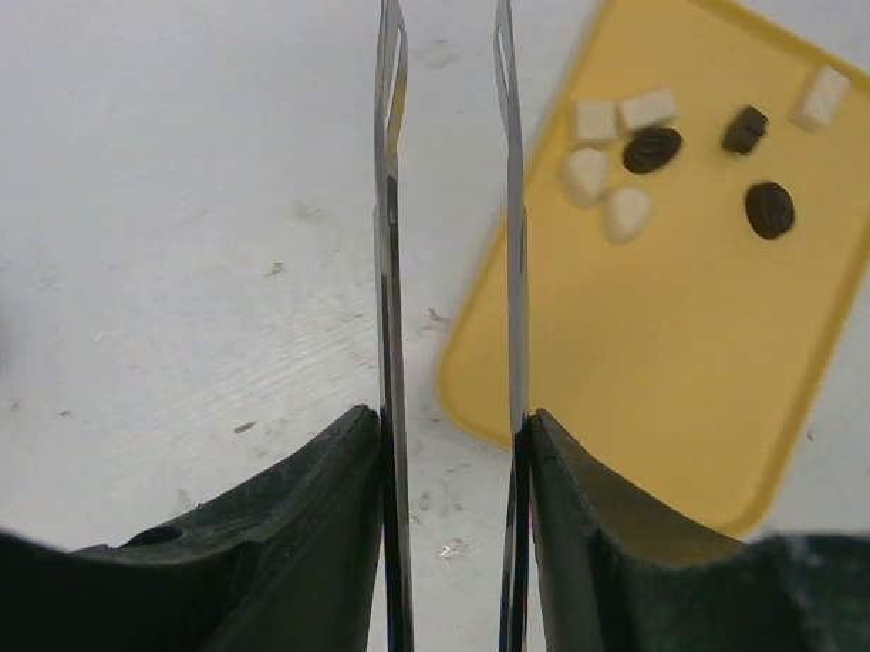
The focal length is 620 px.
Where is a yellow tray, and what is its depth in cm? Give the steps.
Pixel: (687, 320)
Opposite edges: (526, 186), (847, 315)
Size in pixels = √((847 − 526)² + (315 − 186)²) = 346 px
True size ≈ 21.8 cm
Distance = focal length × true size ÷ size in pixels = 620 × 21.8 ÷ 346 = 39.1 cm
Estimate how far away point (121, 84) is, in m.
0.34
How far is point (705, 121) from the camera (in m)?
0.38
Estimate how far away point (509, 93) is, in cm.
37.0
